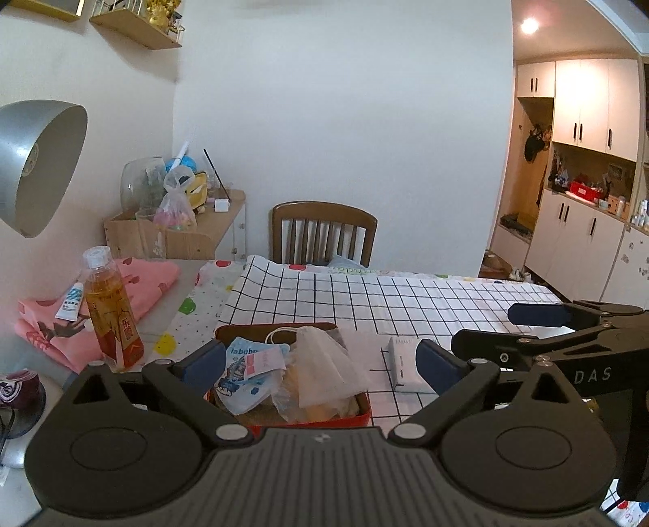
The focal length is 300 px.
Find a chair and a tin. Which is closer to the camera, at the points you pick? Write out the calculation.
Chair: at (323, 231), depth: about 133.7 cm
Tin: at (364, 401), depth: about 32.2 cm
Comparison: 32.2 < 133.7
Closer to the camera: tin
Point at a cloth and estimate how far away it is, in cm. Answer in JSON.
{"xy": [406, 300], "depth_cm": 64.8}
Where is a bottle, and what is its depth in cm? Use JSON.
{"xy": [112, 308], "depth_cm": 34.2}
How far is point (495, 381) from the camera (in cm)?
7.5
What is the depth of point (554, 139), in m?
1.92
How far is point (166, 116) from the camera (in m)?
1.02
